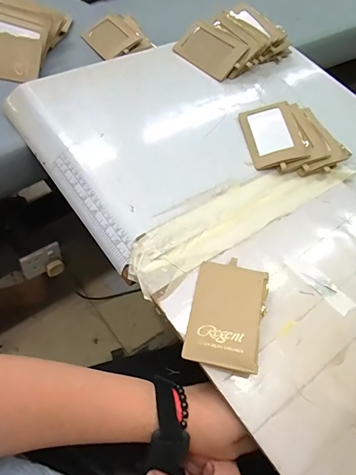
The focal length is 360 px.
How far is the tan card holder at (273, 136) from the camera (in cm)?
51.6
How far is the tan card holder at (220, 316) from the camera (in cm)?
37.6
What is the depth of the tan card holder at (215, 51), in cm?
59.7
